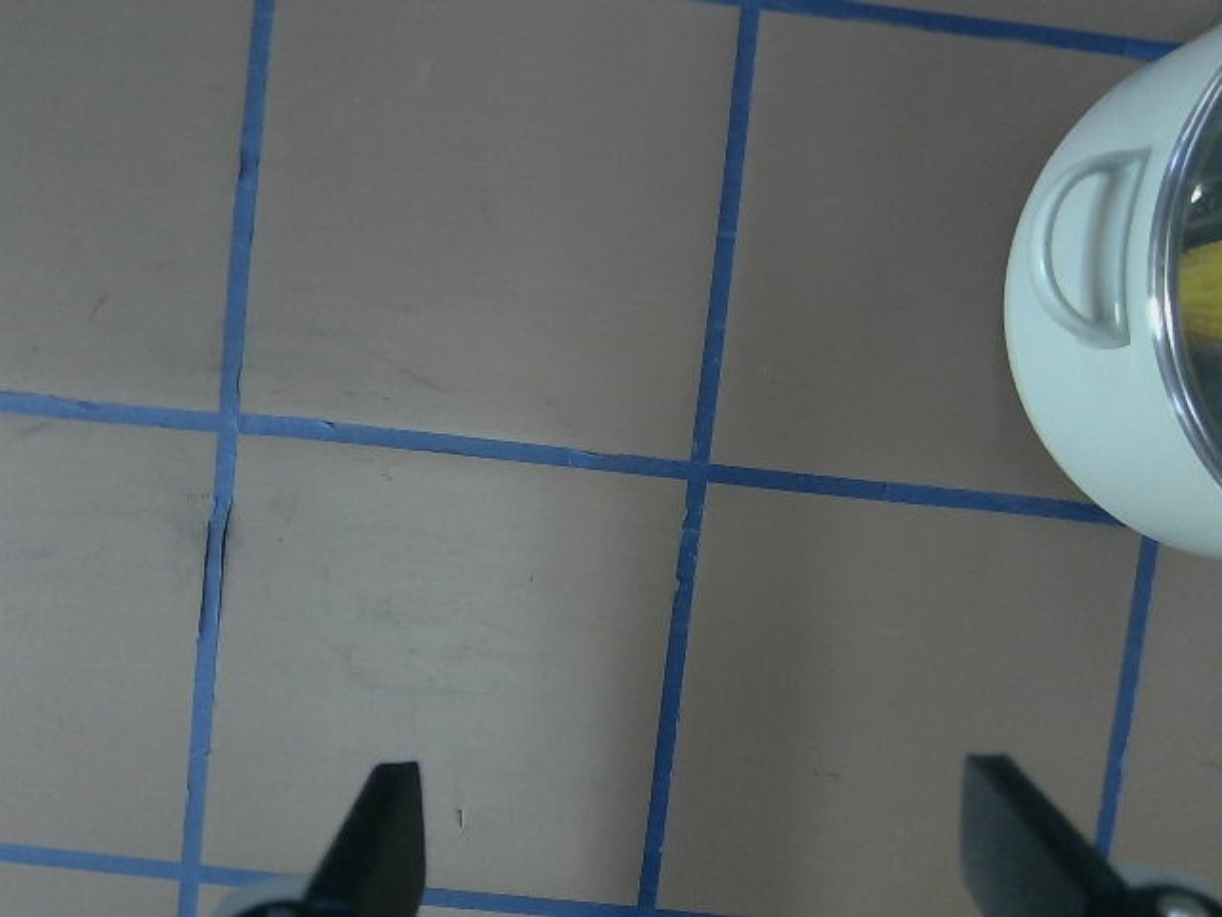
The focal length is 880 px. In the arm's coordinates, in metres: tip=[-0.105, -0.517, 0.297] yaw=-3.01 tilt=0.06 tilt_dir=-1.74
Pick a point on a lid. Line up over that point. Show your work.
Lid: at (1190, 386)
Spot straight below the gripper: (631, 544)
Gap right in the image ≈ 0.198 m
Gap up in the image ≈ 0.075 m
Image right, in the arm's axes = (cos(yaw), sin(yaw)) = (cos(-3.01), sin(-3.01)) = (-0.991, -0.131)
Image up, in the arm's axes = (-sin(yaw), cos(yaw)) = (0.131, -0.991)
Move = gap right * image right + gap up * image up = 0.198 * (-0.991, -0.131) + 0.075 * (0.131, -0.991) = (-0.186, -0.100) m
New position = tip + move = (-0.105, -0.517) + (-0.186, -0.100) = (-0.291, -0.617) m
Length of the move = sqrt((-0.186)^2 + (-0.100)^2) = 0.211 m
Lined up to begin with (within 0.02 m)? 0.211 >= 0.02, so no
